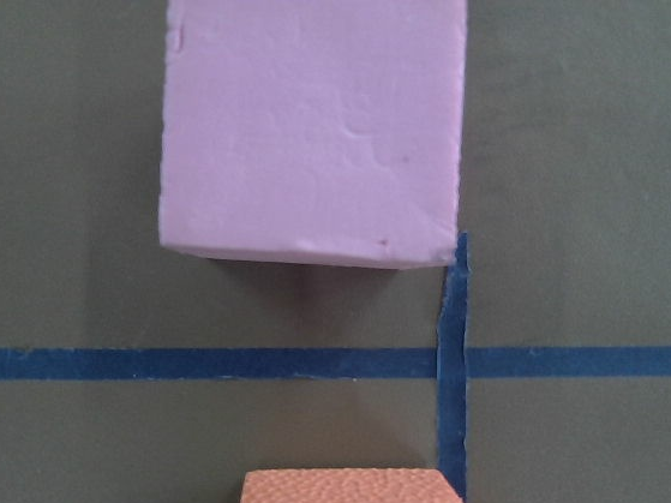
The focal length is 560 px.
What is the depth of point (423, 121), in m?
0.116
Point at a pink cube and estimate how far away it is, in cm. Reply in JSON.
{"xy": [315, 111], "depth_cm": 11.5}
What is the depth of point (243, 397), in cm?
17.4
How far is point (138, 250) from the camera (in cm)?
17.2
